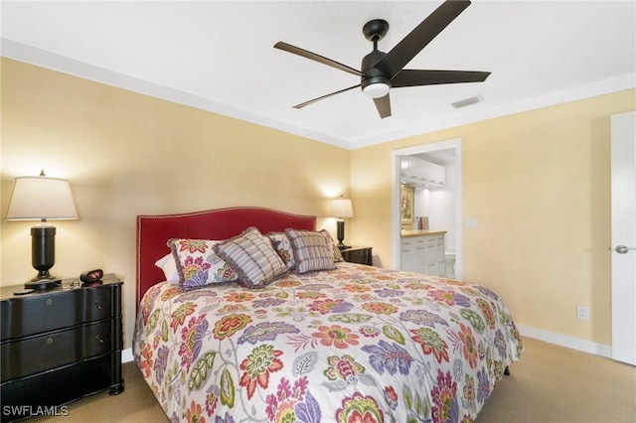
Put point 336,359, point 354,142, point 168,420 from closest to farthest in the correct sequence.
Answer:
point 336,359 → point 168,420 → point 354,142

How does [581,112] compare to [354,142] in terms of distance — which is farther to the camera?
[354,142]

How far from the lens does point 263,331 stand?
4.15 feet

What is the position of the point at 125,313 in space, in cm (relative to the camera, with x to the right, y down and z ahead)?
(-164, 87, 240)

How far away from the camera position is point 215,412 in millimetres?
1135

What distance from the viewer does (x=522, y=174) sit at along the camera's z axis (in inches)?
117

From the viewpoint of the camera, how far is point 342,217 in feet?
13.6

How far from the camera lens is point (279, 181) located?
3.54 metres

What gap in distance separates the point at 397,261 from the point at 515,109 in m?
2.31

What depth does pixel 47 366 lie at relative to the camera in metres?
1.72

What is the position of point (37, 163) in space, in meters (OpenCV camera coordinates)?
(-2.05, -0.35, 2.05)

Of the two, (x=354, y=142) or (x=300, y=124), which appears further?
(x=354, y=142)

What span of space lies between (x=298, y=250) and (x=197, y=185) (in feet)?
4.05

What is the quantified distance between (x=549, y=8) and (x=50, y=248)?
136 inches

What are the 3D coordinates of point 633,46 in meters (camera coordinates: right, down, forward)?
(2.27, -1.19, 2.02)

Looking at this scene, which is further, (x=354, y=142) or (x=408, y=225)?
(x=408, y=225)

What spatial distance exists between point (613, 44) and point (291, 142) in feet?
9.83

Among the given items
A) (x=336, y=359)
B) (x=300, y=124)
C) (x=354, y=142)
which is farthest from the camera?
(x=354, y=142)

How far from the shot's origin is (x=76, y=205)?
220cm

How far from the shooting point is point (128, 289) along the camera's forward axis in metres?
2.41

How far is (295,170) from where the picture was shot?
12.3 feet

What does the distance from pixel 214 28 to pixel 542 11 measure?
2.02 meters

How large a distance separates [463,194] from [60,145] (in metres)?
3.92
